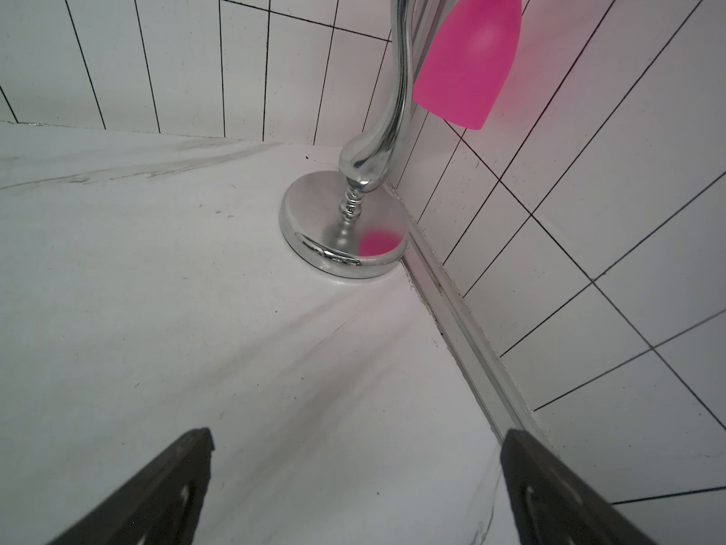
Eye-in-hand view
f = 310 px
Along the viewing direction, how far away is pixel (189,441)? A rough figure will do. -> Around 3 in.
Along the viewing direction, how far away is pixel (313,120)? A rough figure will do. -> Around 17 in.
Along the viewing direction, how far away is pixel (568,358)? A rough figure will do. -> Around 11 in.
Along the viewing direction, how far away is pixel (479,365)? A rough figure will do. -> Around 12 in.
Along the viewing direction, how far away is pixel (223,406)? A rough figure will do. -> Around 8 in.
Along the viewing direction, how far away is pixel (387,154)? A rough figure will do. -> Around 11 in.
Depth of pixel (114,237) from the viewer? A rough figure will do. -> 10 in, roughly.
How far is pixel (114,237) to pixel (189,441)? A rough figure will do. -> 10 in or so.
